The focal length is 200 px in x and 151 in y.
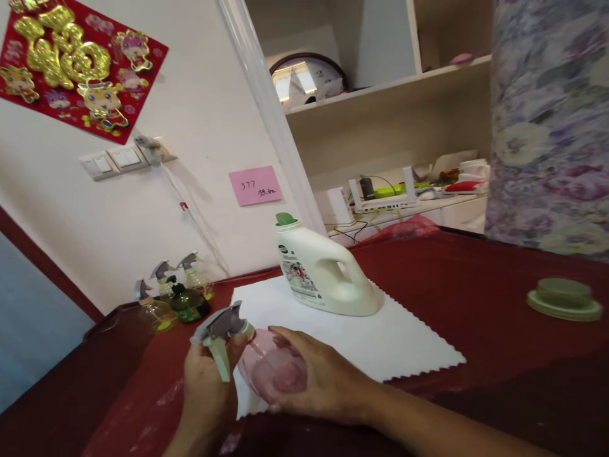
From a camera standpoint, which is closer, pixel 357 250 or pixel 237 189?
pixel 237 189

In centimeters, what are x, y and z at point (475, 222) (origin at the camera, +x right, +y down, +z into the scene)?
(63.1, -2.8, 90.0)

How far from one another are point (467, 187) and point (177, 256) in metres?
1.066

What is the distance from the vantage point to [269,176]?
59.6 cm

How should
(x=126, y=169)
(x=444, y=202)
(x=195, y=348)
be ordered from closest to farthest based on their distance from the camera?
1. (x=195, y=348)
2. (x=126, y=169)
3. (x=444, y=202)

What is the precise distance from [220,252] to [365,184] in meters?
0.770

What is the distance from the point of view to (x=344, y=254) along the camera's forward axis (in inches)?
15.23

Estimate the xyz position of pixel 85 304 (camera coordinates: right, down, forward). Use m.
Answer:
(-0.815, 0.379, 0.608)

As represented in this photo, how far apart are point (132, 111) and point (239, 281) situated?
0.716m

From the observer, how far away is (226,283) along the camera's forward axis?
0.653 meters

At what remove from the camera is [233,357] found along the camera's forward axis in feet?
0.713

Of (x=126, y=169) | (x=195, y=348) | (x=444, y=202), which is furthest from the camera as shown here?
(x=444, y=202)

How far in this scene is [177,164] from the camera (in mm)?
518

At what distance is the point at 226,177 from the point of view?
0.569 meters

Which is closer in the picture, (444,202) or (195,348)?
(195,348)

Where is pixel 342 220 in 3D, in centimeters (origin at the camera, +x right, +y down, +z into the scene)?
(13.0, -3.7, 76.2)

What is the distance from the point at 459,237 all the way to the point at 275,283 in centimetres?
59.4

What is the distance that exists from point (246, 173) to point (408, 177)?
0.549 meters

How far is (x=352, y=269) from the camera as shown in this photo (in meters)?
0.390

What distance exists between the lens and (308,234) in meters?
0.398

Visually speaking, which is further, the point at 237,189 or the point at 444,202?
the point at 444,202

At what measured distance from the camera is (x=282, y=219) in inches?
16.03

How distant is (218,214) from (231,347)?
1.586ft
